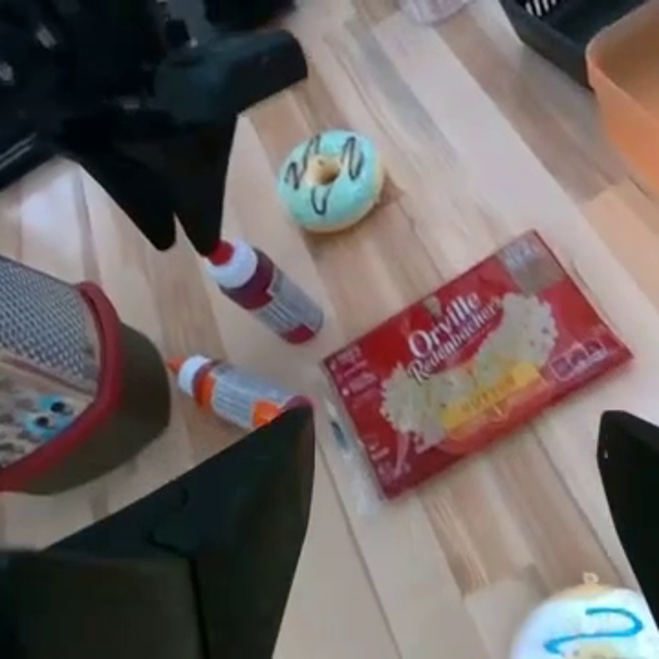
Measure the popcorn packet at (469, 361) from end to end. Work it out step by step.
Actual size ≈ 16.0 cm
Endpoints: (352, 433), (580, 294)
Size in pixels = sqrt((580 - 352)^2 + (433 - 294)^2) = 267 px
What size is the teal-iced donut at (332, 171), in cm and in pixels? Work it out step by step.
Actual size ≈ 7.7 cm
Endpoints: (288, 209), (376, 150)
Size in pixels = sqrt((376 - 288)^2 + (209 - 150)^2) = 106 px
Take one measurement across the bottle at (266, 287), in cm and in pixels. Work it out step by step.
Actual size ≈ 3.1 cm
Endpoints: (247, 309), (282, 272)
Size in pixels = sqrt((282 - 247)^2 + (309 - 272)^2) = 51 px
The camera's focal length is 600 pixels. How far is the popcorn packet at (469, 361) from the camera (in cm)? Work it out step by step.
Distance = focal length * actual size / size in pixels = 600 * 16.0 / 267 = 36.0 cm
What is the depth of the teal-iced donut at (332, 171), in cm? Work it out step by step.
Distance = focal length * actual size / size in pixels = 600 * 7.7 / 106 = 43.6 cm
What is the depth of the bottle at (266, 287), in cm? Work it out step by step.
Distance = focal length * actual size / size in pixels = 600 * 3.1 / 51 = 36.5 cm
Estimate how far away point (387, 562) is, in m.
0.341
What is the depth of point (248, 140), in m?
0.522
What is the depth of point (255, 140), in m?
0.518
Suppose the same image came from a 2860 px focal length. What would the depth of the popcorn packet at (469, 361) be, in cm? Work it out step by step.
Distance = focal length * actual size / size in pixels = 2860 * 16.0 / 267 = 171.4 cm
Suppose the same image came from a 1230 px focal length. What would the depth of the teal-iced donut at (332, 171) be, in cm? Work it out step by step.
Distance = focal length * actual size / size in pixels = 1230 * 7.7 / 106 = 89.3 cm
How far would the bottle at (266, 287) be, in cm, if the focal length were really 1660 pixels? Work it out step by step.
Distance = focal length * actual size / size in pixels = 1660 * 3.1 / 51 = 100.9 cm
